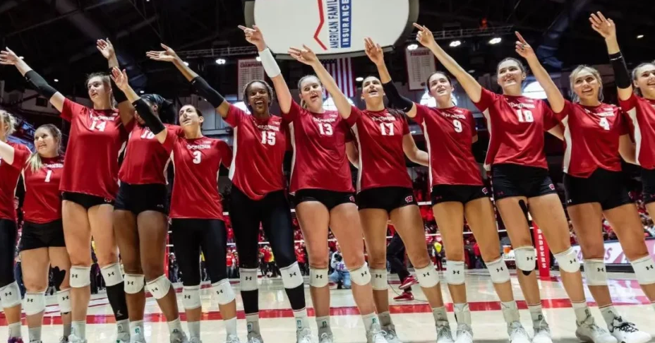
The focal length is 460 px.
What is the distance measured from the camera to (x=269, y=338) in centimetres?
377

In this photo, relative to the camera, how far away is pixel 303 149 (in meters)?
3.27

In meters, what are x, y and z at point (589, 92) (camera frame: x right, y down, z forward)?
(1.91, -0.57, 3.30)

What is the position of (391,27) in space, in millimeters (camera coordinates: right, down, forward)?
(869, -1960, 6211)

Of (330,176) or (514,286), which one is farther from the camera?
(514,286)

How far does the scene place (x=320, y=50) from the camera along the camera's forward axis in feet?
21.6

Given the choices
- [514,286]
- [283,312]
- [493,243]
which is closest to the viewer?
[493,243]

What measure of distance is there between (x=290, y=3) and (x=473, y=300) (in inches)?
176

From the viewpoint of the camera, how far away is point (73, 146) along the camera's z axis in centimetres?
341

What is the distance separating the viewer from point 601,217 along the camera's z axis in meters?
3.12

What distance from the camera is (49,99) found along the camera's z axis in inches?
139

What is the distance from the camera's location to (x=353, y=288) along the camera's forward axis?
3149 mm

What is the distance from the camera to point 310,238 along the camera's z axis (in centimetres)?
310

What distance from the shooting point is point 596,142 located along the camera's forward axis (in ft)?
10.4

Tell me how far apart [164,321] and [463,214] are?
3.54m

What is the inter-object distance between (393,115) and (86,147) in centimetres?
229

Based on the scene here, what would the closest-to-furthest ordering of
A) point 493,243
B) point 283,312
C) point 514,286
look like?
1. point 493,243
2. point 283,312
3. point 514,286

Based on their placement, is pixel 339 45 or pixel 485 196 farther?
pixel 339 45

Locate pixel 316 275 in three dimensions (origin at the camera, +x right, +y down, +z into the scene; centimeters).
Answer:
(-7, 70, 309)

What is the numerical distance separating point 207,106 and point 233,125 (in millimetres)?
16805

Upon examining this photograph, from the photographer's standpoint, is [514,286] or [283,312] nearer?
[283,312]

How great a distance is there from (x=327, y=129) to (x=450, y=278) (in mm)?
1356

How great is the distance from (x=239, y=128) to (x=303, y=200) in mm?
690
